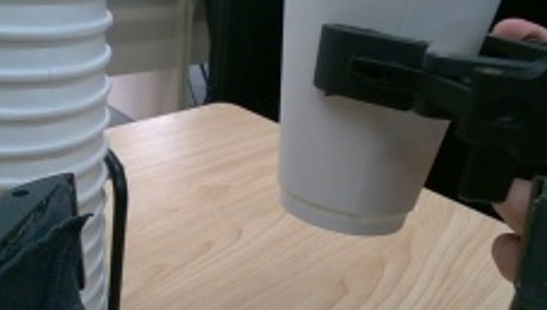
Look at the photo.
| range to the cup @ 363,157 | 20.5 cm |
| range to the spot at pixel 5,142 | 18.3 cm |
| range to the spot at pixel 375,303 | 37.1 cm |
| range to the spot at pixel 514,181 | 19.7 cm |
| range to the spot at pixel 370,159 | 20.5 cm |
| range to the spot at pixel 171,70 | 209.6 cm |
